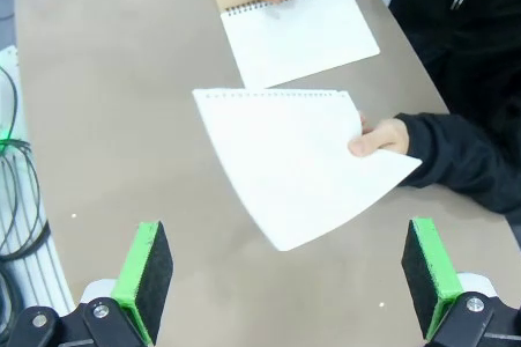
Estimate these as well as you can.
i need the depth for the white page seen at (312, 34) -> 24.3 inches
How far does the white page seen at (312, 34) extend at its longest? -> 8.1 inches
